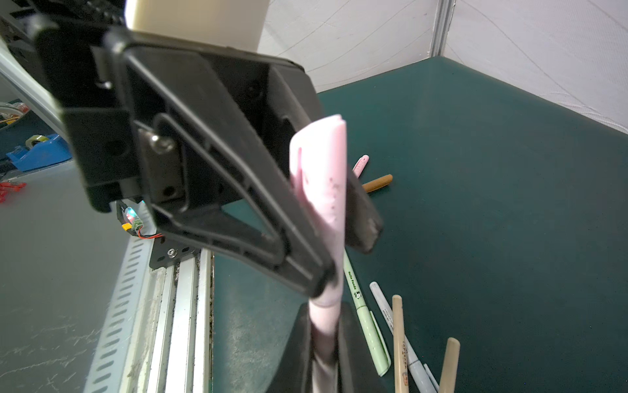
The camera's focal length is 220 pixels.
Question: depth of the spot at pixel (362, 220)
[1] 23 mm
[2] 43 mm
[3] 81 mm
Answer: 3

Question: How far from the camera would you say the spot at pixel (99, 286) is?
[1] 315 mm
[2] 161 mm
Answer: 1

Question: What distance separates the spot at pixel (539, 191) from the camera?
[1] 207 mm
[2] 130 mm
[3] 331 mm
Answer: 3

